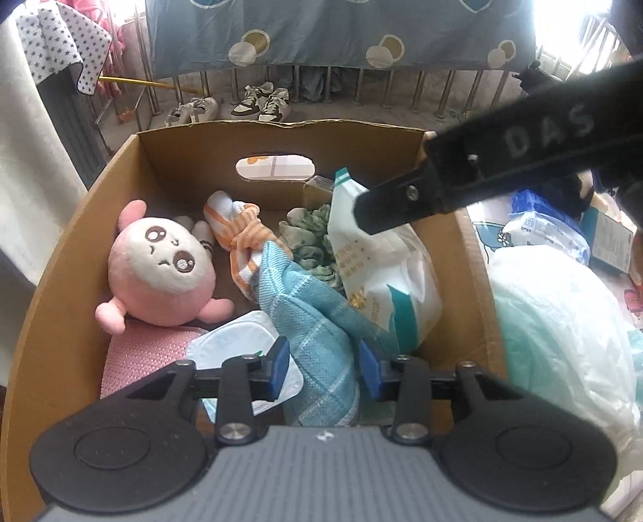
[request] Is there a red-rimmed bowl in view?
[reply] No
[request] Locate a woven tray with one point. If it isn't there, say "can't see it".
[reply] can't see it
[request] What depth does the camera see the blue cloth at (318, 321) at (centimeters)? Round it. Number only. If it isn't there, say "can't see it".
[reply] 19
